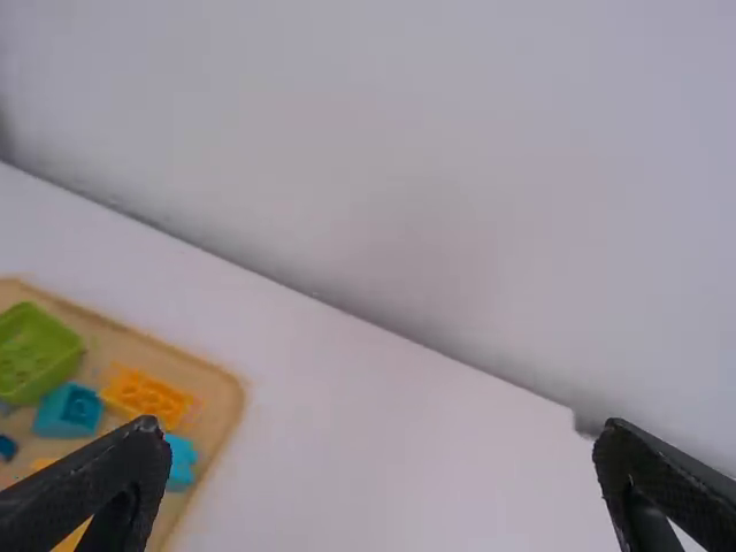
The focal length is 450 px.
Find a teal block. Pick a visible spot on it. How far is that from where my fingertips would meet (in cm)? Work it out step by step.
Where the fingertips would meet: at (380, 443), depth ≈ 9.5 cm
Teal block: at (70, 411), depth ≈ 33.2 cm
Ahead = object depth - fingertip depth = 33.2 - 9.5 = 23.7 cm
Right of the fingertips ≈ -23.0 cm
Down from the fingertips ≈ 6.3 cm
Total distance = sqrt(ahead^2 + right^2 + down^2) = sqrt(23.7^2 + (-23.0)^2 + 6.3^2) = 33.6 cm
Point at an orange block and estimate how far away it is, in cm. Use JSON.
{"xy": [147, 397], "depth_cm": 35.8}
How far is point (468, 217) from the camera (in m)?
0.430
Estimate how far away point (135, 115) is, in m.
0.454
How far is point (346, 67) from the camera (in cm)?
37.4
